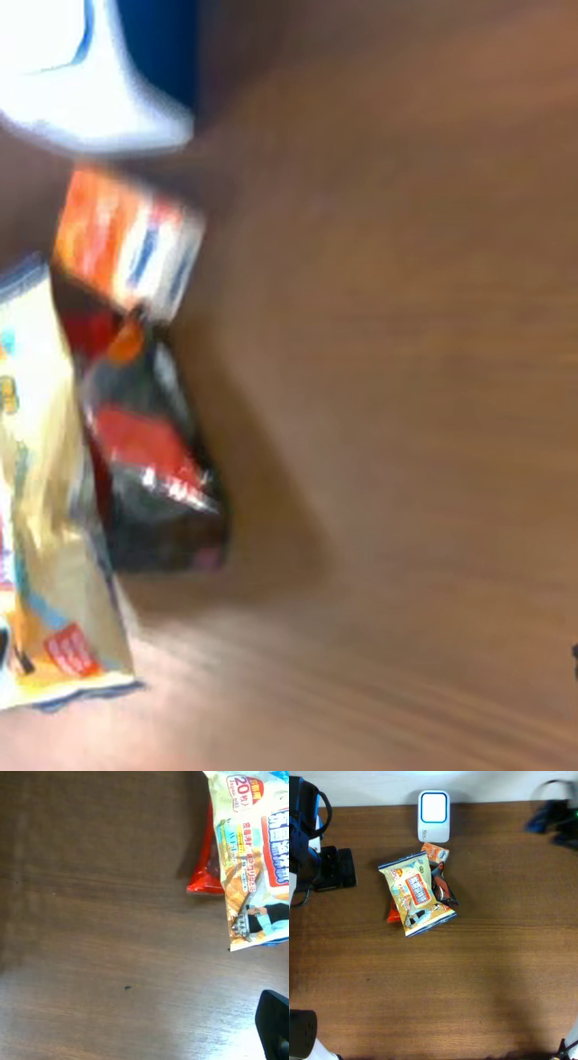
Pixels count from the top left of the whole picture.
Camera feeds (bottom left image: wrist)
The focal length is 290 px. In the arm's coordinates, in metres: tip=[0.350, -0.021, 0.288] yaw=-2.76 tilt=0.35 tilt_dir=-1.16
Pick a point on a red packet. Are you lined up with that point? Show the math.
Red packet: at (204, 877)
Going straight down, the gripper lands at: (117, 906)
Offset right in the picture ≈ 0.108 m
Offset up in the picture ≈ 0.040 m
Picture right, in the arm's axes = (cos(yaw), sin(yaw)) = (cos(-2.76), sin(-2.76)) = (-0.928, -0.372)
Picture up, in the arm's axes = (-sin(yaw), cos(yaw)) = (0.372, -0.928)
Move = offset right * picture right + offset up * picture up = 0.108 * (-0.928, -0.372) + 0.040 * (0.372, -0.928) = (-0.085, -0.077) m
Goal = tip + move = (0.350, -0.021) + (-0.085, -0.077) = (0.265, -0.098) m
Length of the move = sqrt((-0.085)^2 + (-0.077)^2) = 0.115 m
Lined up (within 0.02 m)? 0.115 >= 0.02, so no
